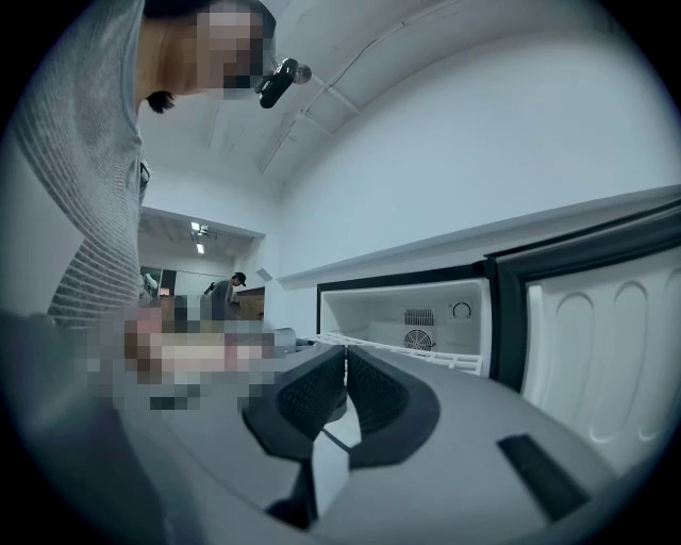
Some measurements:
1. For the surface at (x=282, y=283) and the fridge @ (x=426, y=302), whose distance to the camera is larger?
surface at (x=282, y=283)
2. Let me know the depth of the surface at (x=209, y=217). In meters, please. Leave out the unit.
1.754
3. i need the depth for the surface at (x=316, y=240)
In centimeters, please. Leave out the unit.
157.4
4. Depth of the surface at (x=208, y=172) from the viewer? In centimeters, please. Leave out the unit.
171.5
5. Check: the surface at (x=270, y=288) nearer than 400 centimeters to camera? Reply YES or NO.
YES
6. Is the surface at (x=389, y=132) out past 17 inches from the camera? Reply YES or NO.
YES
